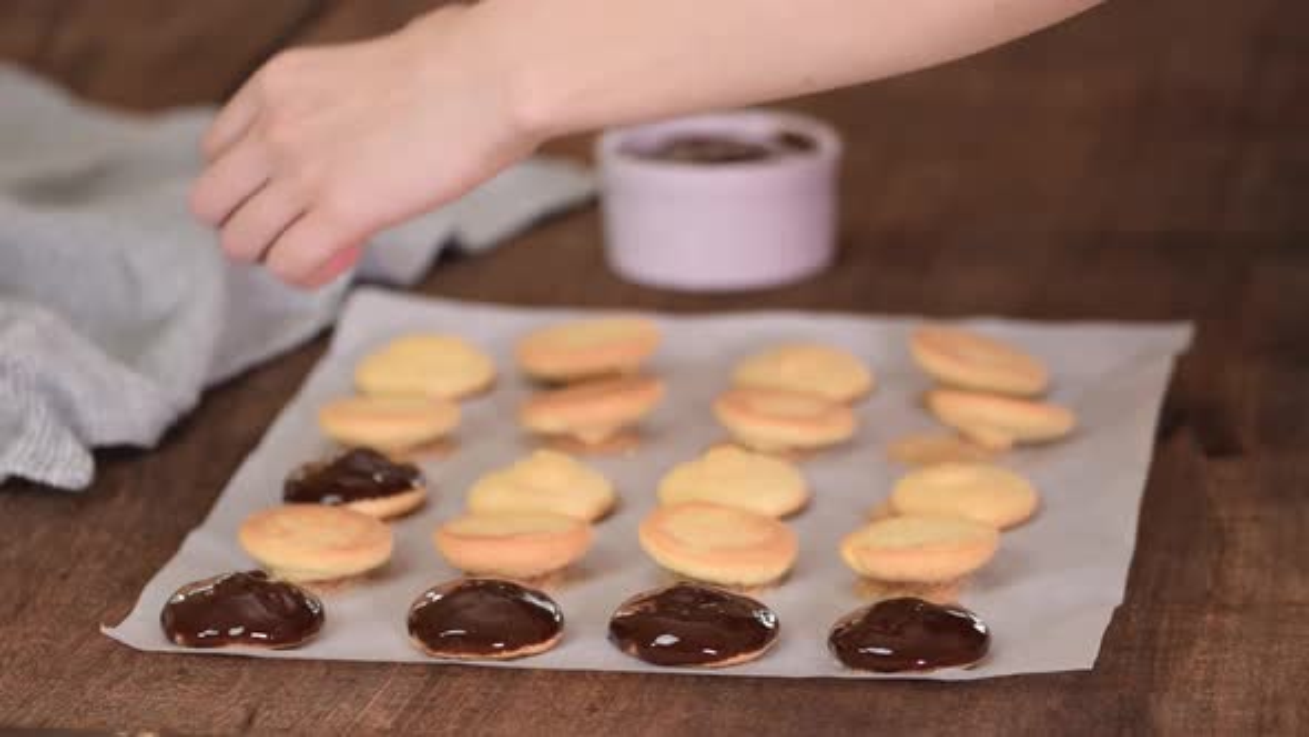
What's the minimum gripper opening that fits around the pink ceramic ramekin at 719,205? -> Approximately 8.9 cm.
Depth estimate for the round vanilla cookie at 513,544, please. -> Maybe 101.6 cm.
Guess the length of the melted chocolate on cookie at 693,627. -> Maybe 4.7 cm.
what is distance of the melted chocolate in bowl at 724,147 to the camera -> It's about 131.2 cm away.
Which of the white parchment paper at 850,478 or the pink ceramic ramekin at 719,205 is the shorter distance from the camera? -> The white parchment paper, I think.
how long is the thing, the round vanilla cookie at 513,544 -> close to 4.7 cm
